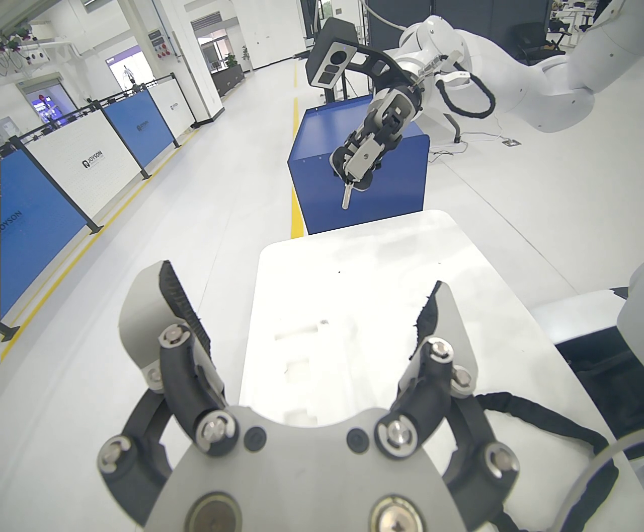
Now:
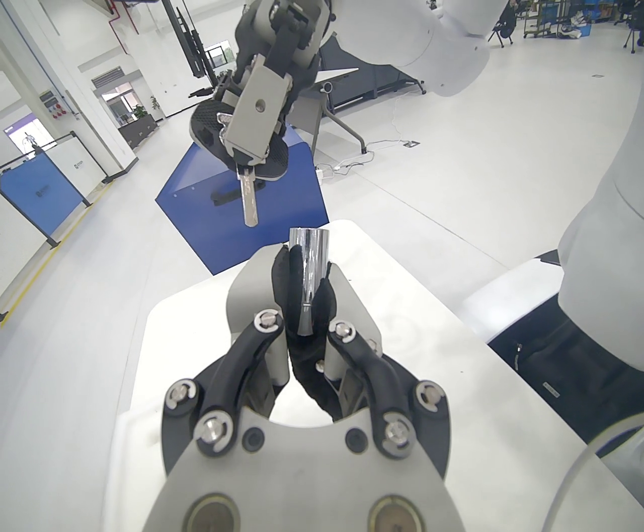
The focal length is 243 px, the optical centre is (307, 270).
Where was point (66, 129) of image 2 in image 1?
[167, 70]
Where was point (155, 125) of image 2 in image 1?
[242, 76]
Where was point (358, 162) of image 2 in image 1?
[448, 151]
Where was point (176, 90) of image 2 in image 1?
[268, 42]
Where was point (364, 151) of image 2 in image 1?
[457, 140]
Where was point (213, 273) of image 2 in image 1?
[310, 232]
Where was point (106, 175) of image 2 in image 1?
[195, 120]
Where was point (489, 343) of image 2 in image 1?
hidden
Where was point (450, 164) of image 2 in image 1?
[548, 173]
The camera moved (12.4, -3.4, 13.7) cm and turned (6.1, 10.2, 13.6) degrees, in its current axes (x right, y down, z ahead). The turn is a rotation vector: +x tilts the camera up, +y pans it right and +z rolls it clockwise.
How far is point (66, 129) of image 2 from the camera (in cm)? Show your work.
In image 1: (167, 70)
Lens distortion: too large to triangulate
Estimated depth ≈ 412.5 cm
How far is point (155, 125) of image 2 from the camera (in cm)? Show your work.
In image 1: (242, 76)
Lens distortion: too large to triangulate
Estimated depth ≈ 598.0 cm
